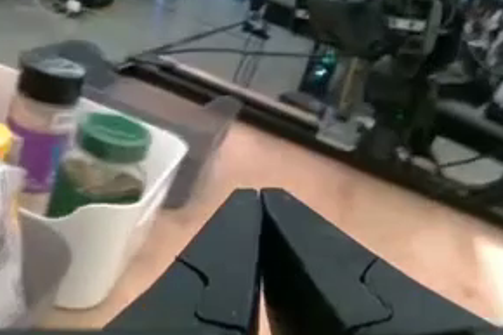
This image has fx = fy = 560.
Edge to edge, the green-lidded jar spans 5 cm.
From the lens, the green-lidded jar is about 32 cm away.
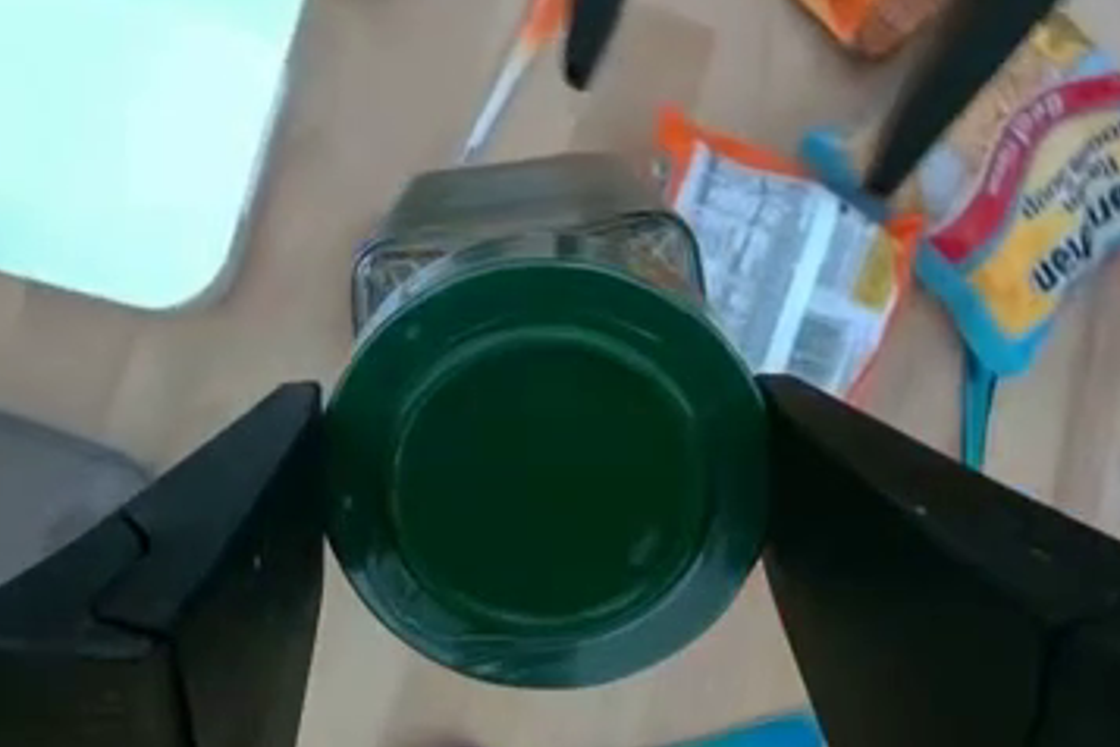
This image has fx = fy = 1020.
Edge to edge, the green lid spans 4 cm.
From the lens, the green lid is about 9 cm away.
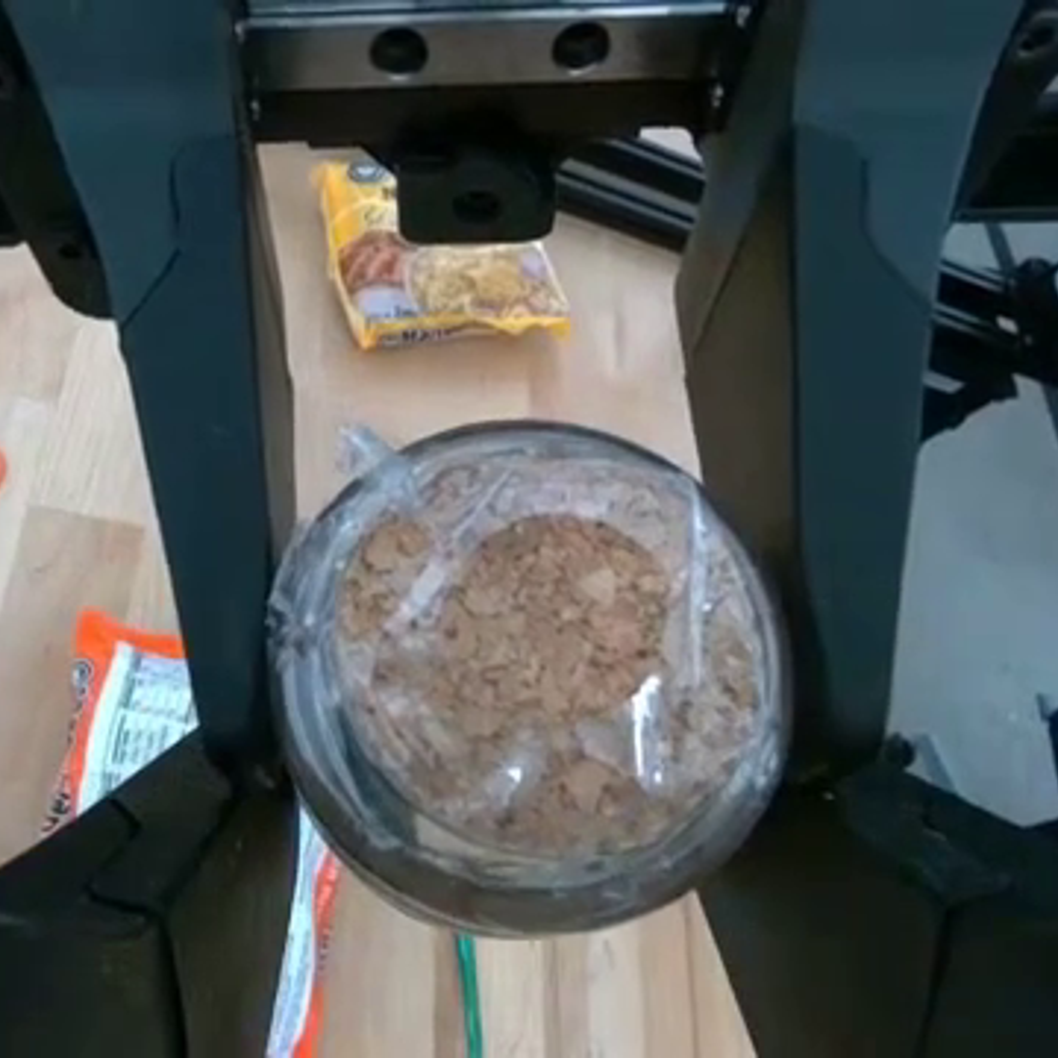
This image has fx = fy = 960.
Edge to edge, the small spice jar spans 4 cm.
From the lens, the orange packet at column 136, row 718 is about 33 cm away.
